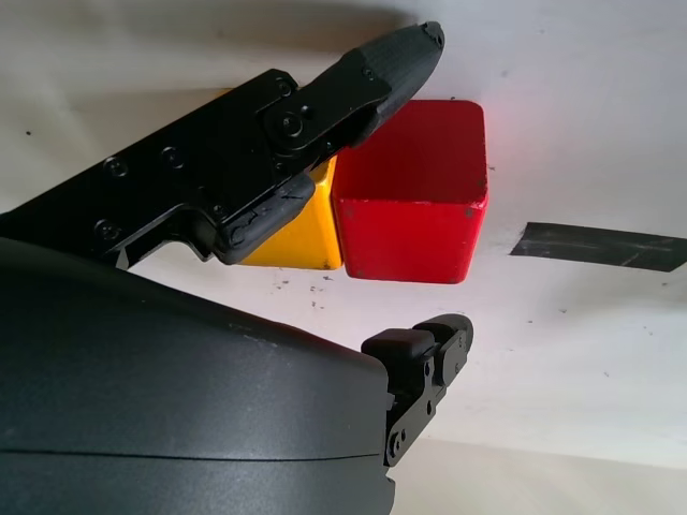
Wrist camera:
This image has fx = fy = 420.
Is a red block visible? Reply YES or NO.
Answer: YES
